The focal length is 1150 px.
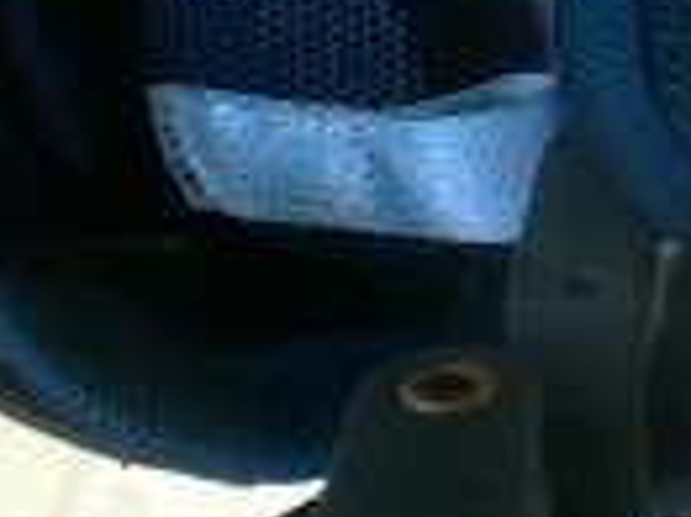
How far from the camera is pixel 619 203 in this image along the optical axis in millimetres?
87

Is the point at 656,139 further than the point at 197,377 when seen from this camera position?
No

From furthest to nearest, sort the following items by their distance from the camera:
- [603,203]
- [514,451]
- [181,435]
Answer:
1. [181,435]
2. [603,203]
3. [514,451]

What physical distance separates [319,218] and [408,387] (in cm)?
5.0

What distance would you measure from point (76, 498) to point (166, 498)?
2.0 cm

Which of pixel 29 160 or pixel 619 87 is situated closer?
pixel 619 87

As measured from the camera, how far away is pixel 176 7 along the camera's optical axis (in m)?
0.116

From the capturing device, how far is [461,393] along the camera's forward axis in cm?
7.4

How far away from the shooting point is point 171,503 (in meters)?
0.253

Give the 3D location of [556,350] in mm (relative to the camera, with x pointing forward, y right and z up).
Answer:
(75, 14, -6)

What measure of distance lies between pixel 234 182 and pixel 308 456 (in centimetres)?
3.1

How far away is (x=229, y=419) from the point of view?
110mm

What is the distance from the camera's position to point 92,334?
0.370 ft

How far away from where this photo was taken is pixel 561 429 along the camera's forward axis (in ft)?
0.244

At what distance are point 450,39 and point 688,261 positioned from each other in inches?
1.40

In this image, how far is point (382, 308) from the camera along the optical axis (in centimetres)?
12.5

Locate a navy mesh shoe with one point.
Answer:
(329, 134)

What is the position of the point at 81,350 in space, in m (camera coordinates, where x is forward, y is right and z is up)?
(0.111, -0.022, -0.008)
